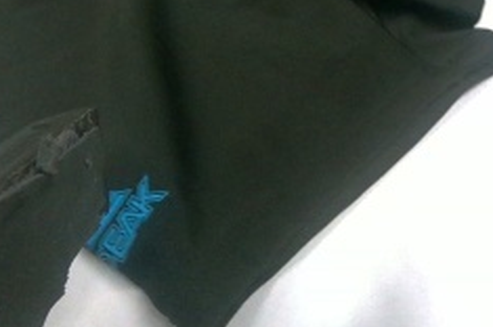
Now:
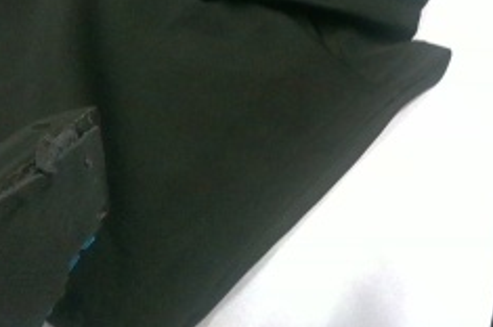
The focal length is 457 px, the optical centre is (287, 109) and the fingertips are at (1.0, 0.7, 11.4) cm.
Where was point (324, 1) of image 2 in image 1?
out of view
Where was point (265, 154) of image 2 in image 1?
[327, 129]
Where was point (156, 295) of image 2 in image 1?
[226, 253]
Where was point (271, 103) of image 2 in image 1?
[333, 81]
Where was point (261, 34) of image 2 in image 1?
[322, 15]
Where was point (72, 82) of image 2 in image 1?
[138, 53]
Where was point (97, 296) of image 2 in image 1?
[170, 249]
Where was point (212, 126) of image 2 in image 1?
[275, 100]
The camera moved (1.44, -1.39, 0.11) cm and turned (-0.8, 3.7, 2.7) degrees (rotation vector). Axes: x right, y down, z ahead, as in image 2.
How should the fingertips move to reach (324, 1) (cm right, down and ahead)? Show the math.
Same point in image 1: out of view, so can't triangulate
Depth by eye ≈ 24.8 cm
Right of the camera = (x − centre x) × depth / focal length = (324 − 287) × 24.8 / 457 = 2.0 cm
Down from the camera = (y − centre y) × depth / focal length = (1 − 109) × 24.8 / 457 = -5.9 cm
Offset = (right, down, depth) − fingertips = (2.0, -5.9, 24.8) − (1.0, 0.7, 11.4) = (1.0, -6.6, 13.4) cm
Between the fingers? no
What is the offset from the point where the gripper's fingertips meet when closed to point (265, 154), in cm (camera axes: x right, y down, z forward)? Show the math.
Same point in image 1: (327, 129)
Lens distortion: small
With the camera's turn undone = (327, 129) rotated by (0.8, -3.7, -2.7) degrees = (298, 121)
Disparity in x = 298 − 265 = 33 px
Pixels from centre = 298 − 287 = 11 px
Depth = (focal length × move right − pixels from centre × move ahead) / disparity = (457 × 1.44 − 11 × 0.11) / 33 = (658.08 − 1.21) / 33 = 656.87 / 33 = 19.9 cm
Right of the camera = (x − centre x) × depth / focal length = (265 − 287) × 19.9 / 457 = -1.0 cm
Down from the camera = (y − centre y) × depth / focal length = (154 − 109) × 19.9 / 457 = 2.0 cm
Offset = (right, down, depth) − fingertips = (-1.0, 2.0, 19.9) − (1.0, 0.7, 11.4) = (-2.0, 1.3, 8.5) cm
Between the fingers? no
